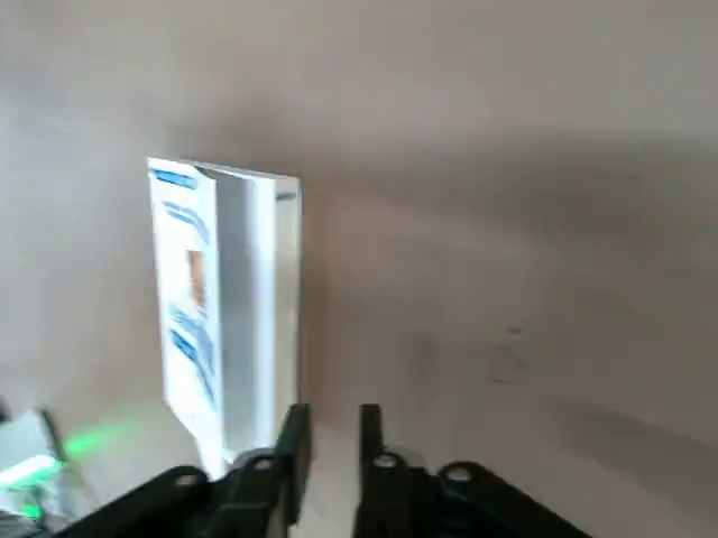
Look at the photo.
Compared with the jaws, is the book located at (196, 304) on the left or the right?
Left.

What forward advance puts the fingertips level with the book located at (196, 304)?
0.177 metres.

